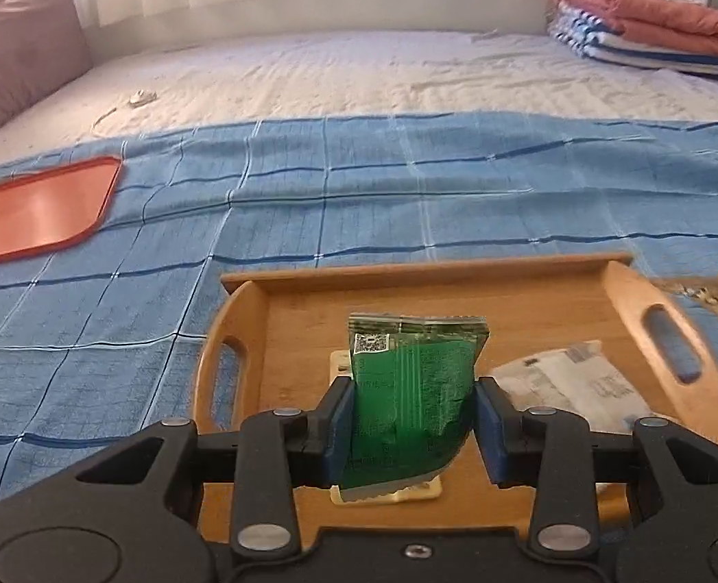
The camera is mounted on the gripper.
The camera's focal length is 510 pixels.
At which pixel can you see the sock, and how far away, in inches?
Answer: No sock in view, so I can't say.
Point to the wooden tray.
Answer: 627,286
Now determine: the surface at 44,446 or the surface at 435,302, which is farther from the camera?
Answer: The surface at 435,302
